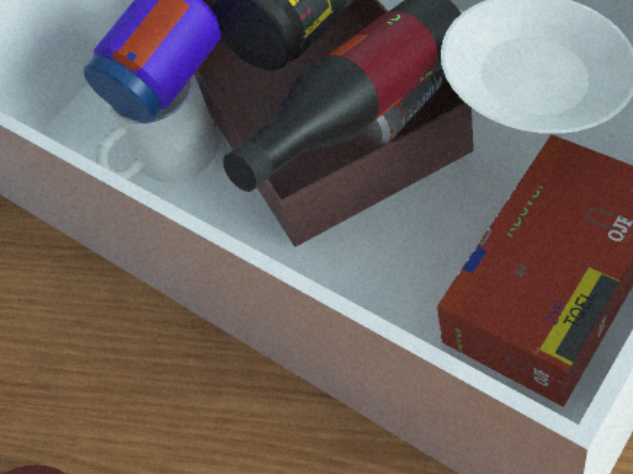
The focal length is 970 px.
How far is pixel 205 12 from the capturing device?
2.535 feet

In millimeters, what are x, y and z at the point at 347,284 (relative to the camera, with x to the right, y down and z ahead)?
(24, 38, 789)

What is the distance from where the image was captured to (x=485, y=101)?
71.2cm

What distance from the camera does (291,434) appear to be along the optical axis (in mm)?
732

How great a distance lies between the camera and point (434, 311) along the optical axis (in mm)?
764

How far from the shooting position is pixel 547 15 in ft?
2.481

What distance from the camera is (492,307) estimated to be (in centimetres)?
69.2

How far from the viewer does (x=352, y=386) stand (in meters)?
0.689

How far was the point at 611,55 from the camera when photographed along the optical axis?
28.79 inches

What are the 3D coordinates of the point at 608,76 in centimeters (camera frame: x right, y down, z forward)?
(21.5, -11.9, 72.4)

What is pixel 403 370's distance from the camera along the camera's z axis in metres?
0.598

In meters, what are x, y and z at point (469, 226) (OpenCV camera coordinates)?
(0.124, -0.009, 0.800)
